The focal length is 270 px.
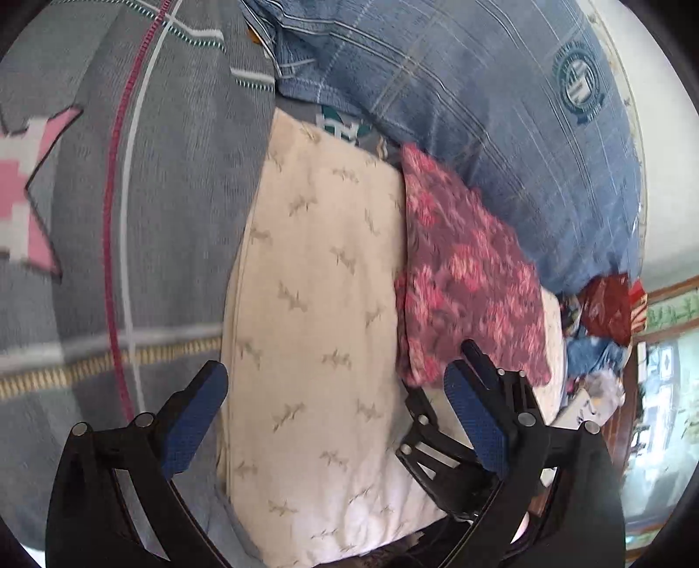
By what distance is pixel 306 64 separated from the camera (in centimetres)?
22.5

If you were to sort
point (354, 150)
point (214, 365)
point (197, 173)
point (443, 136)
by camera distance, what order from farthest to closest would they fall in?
point (443, 136) → point (354, 150) → point (197, 173) → point (214, 365)

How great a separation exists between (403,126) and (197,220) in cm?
29.3

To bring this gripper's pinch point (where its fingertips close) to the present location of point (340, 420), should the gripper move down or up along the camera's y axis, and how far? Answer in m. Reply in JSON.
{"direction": "down", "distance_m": 0.054}

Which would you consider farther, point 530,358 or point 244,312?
point 530,358

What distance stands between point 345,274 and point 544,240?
0.524m

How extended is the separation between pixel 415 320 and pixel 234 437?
0.516ft

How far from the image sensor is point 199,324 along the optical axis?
5.42 inches

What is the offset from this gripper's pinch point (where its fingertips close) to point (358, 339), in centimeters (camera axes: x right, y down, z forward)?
(1.4, 0.2, 5.5)

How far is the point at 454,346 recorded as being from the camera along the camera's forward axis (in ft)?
0.731

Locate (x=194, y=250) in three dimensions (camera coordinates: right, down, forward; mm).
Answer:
(-82, -21, 137)

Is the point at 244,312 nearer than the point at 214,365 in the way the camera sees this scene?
No

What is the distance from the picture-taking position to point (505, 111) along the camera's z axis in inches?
10.18

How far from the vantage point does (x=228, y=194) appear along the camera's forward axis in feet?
0.520

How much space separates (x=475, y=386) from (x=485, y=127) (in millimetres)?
367

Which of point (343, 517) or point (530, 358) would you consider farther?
point (530, 358)

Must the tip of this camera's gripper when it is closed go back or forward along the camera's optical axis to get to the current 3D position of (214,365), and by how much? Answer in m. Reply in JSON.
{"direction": "back", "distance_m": 0.035}

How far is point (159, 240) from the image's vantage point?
0.378 ft

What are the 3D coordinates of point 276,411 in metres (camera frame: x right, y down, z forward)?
(-0.038, 0.076, 0.149)

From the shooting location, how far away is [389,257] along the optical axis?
222 millimetres

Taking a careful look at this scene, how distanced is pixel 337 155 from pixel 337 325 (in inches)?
5.74

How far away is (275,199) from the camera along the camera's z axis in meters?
0.178

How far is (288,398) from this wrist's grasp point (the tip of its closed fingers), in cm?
5.1

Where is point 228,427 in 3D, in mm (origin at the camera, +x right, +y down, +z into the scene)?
(-64, 81, 131)

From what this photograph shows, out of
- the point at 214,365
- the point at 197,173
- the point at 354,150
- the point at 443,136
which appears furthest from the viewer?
the point at 443,136

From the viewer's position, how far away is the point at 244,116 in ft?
0.545

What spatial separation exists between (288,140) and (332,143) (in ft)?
0.143
